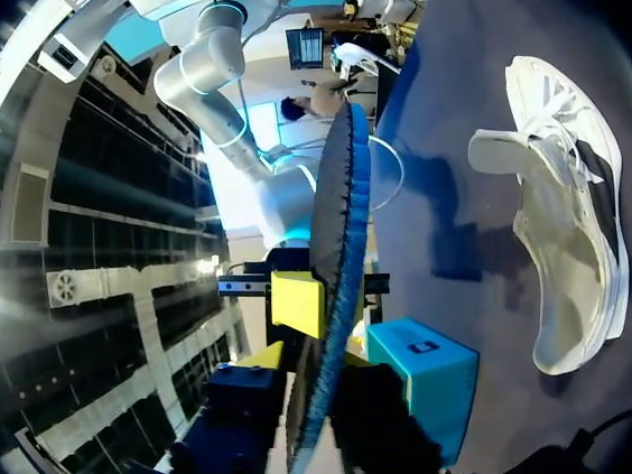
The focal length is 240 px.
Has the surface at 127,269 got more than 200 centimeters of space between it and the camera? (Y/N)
Y
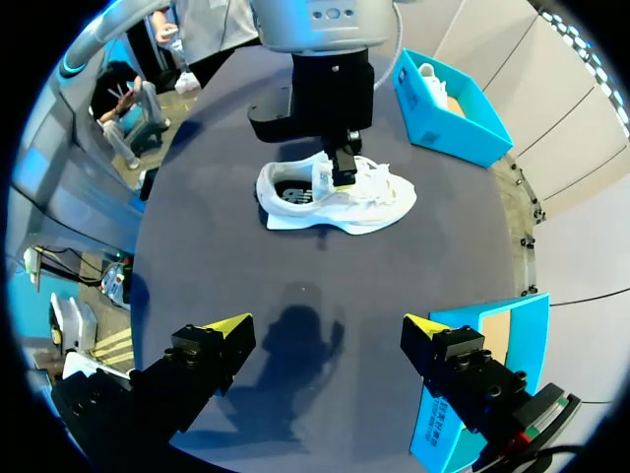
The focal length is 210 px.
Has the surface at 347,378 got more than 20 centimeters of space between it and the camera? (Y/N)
Y
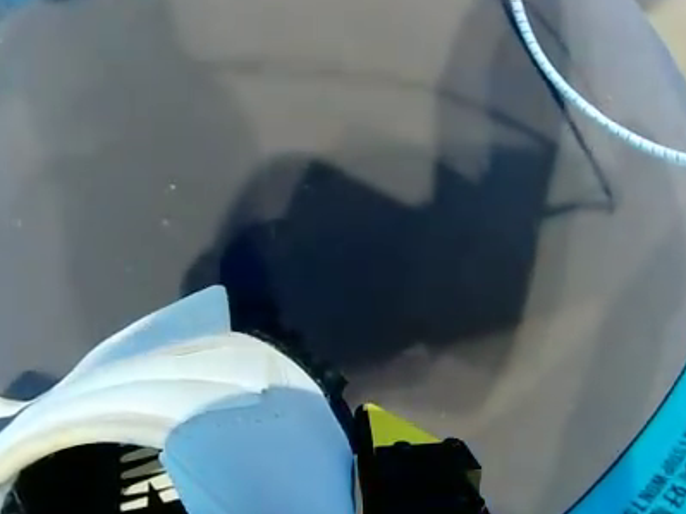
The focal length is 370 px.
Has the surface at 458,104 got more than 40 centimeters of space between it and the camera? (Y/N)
N
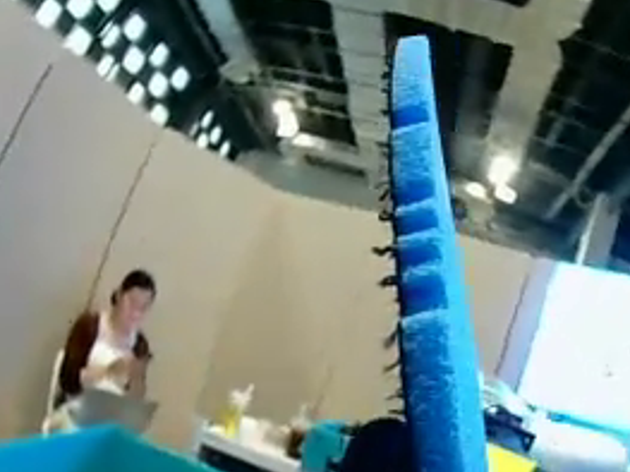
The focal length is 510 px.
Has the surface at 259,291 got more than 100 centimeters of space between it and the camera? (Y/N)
Y
